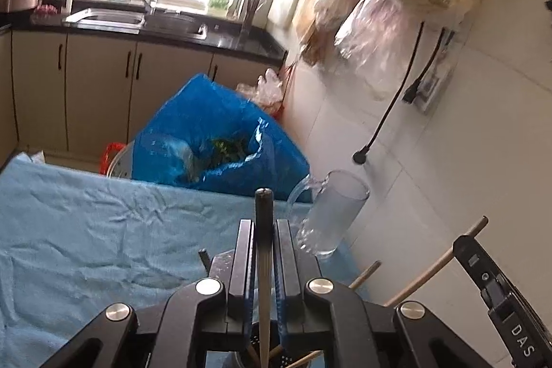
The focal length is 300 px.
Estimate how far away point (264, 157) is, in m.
0.674
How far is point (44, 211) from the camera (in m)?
0.392
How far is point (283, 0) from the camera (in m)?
1.441
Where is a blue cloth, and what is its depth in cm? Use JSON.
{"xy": [55, 245], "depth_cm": 35.4}
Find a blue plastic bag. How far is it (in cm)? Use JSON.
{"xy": [175, 148], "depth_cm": 74.7}
